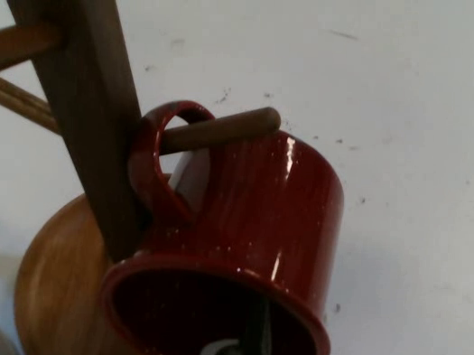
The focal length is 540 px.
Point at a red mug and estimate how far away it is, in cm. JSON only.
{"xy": [246, 212], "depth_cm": 21.8}
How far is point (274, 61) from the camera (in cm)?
45.8
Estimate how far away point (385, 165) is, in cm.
40.2
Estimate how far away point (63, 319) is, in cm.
30.8
